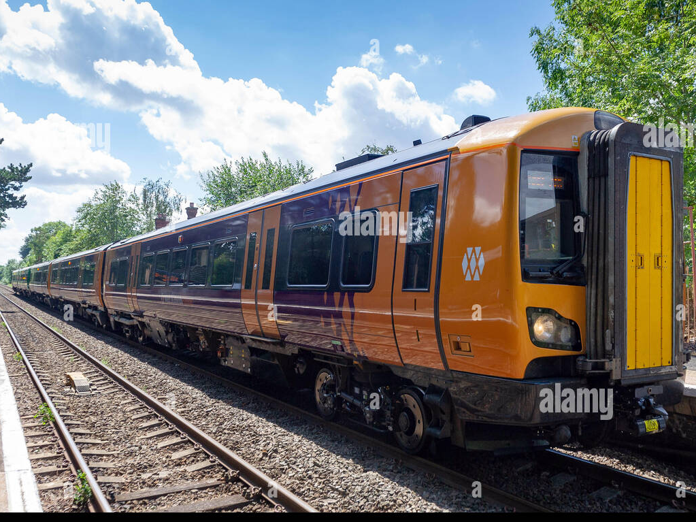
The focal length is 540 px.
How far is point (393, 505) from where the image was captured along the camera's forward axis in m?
4.72

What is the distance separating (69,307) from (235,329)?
74.6 ft

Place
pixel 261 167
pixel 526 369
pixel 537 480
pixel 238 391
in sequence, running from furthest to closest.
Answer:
1. pixel 261 167
2. pixel 238 391
3. pixel 537 480
4. pixel 526 369

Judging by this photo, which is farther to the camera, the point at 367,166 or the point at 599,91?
the point at 599,91

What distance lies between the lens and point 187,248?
12196 millimetres

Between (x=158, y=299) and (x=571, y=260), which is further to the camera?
(x=158, y=299)

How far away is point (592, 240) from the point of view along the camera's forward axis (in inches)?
185

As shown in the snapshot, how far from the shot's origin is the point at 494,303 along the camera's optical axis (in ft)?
14.7

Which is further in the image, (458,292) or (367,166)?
(367,166)

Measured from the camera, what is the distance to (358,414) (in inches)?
302

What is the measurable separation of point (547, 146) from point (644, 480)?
3.16 m

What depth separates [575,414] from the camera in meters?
4.47

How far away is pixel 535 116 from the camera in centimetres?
488

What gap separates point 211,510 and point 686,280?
10.4m

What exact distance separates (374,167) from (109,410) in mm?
5867

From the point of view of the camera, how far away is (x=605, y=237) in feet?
15.2

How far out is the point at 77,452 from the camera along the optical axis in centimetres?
629

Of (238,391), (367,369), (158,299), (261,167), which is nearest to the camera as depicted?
(367,369)

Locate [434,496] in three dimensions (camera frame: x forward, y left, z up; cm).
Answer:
(486, -78, -211)

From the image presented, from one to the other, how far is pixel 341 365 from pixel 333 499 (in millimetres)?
2081

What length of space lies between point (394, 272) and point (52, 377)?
9.30m

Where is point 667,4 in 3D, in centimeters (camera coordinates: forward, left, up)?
(1233, -748, 601)

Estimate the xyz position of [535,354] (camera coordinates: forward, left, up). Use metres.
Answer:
(4.42, -1.55, -0.77)
